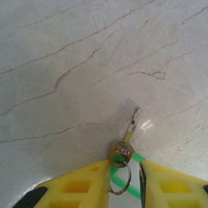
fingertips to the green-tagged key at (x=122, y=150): 1cm
